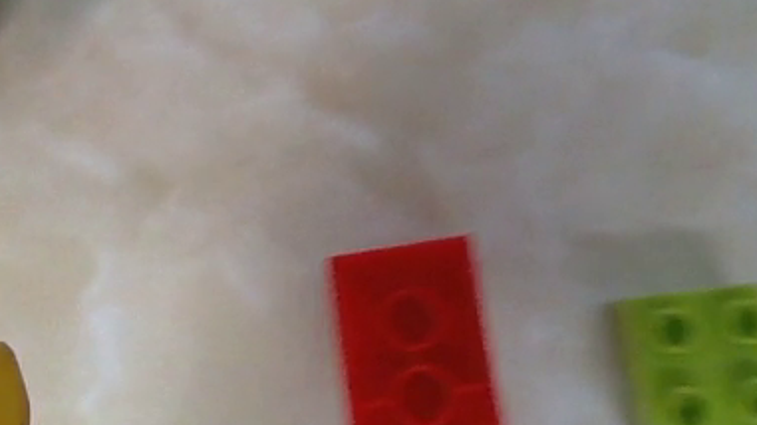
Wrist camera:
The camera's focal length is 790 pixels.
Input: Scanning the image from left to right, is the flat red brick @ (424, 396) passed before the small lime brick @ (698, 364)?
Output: Yes
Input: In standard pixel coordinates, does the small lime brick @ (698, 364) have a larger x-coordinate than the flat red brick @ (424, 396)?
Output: Yes
